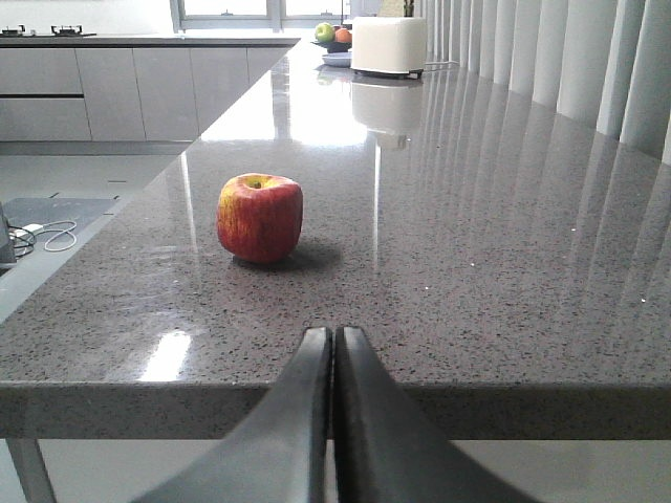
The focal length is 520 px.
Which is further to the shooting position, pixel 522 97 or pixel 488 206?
pixel 522 97

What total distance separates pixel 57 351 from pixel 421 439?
30.5 centimetres

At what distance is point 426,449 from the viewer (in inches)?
2.86

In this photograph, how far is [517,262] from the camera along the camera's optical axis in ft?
1.416

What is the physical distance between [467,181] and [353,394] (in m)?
0.572

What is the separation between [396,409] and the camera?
84 millimetres

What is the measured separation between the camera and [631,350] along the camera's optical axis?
0.319 meters

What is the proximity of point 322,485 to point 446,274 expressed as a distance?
1.178ft

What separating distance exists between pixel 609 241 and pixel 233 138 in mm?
596

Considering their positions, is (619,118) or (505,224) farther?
(619,118)

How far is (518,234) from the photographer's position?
19.08 inches

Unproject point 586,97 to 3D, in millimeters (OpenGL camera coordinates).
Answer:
(461, 252, -961)

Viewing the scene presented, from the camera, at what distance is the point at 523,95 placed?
4.047 ft

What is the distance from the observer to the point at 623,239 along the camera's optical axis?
1.549 ft

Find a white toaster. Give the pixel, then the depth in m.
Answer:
(388,44), 1.502 m

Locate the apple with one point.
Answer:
(260, 216)

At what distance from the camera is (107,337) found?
13.00 inches

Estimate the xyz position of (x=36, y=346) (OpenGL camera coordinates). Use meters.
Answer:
(-0.185, -0.069, -0.323)

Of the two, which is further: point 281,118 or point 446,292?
point 281,118
